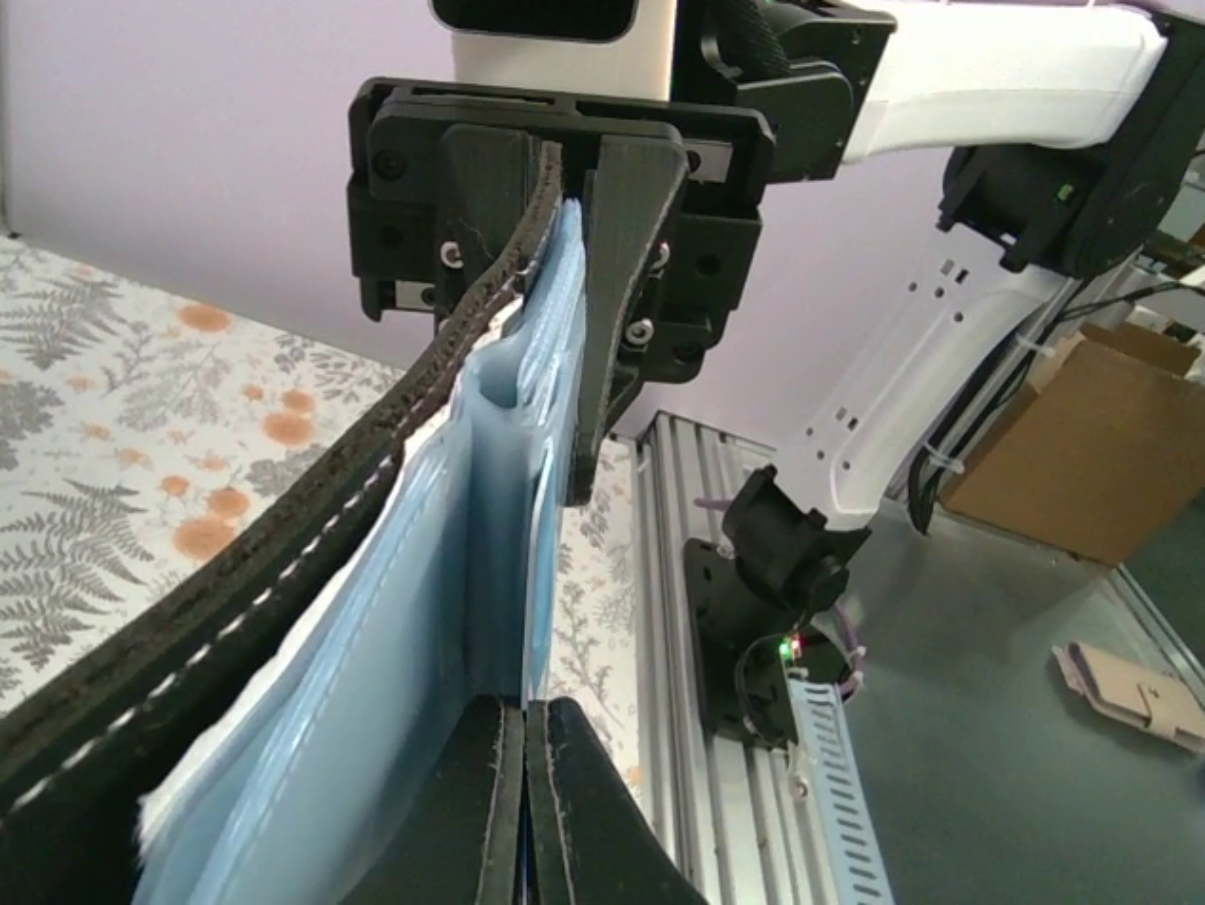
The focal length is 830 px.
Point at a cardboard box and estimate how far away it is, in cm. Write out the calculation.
Position in the image: (1114, 438)
Edge pixels: (1053, 544), (1196, 352)
Apparent span = sqrt((1196 - 1053)**2 + (544 - 352)**2) = 239 px
Real span ~ 24.4 cm
Depth = focal length * real span / apparent span = 830 * 24.4 / 239 = 84.7 cm
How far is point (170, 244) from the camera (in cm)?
84.0
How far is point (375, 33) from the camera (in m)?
0.717
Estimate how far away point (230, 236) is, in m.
0.829
